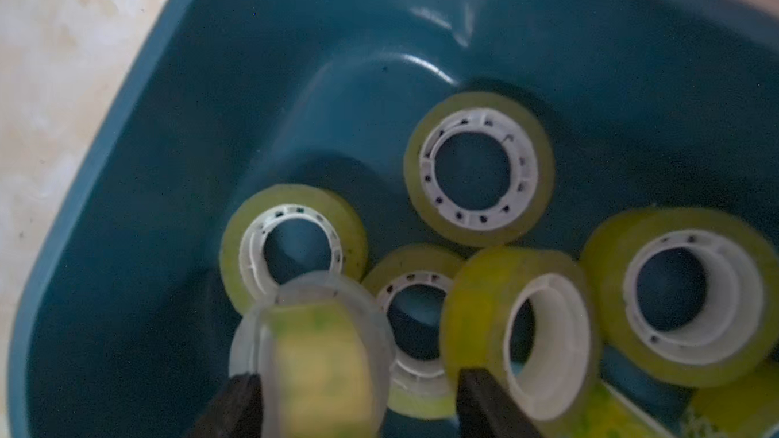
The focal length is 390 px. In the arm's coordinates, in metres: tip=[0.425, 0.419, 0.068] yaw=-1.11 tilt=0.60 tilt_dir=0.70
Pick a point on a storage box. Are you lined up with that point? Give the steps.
Storage box: at (254, 23)
Spot straight below the gripper: (353, 405)
Error right in the picture ≈ -0.029 m
Error up in the picture ≈ 0.095 m
Picture right, in the arm's axes = (cos(yaw), sin(yaw)) = (cos(-1.11), sin(-1.11)) = (0.445, -0.896)
Picture up, in the arm's axes = (-sin(yaw), cos(yaw)) = (0.896, 0.445)
Move = error right × picture right + error up × picture up = -0.029 × (0.445, -0.896) + 0.095 × (0.896, 0.445) = (0.072, 0.068) m
Goal = tip + move = (0.425, 0.419) + (0.072, 0.068) = (0.497, 0.487) m
Length of the move = √(0.072² + 0.068²) = 0.099 m
Lined up (within 0.02 m)? 0.099 ≥ 0.02, so no
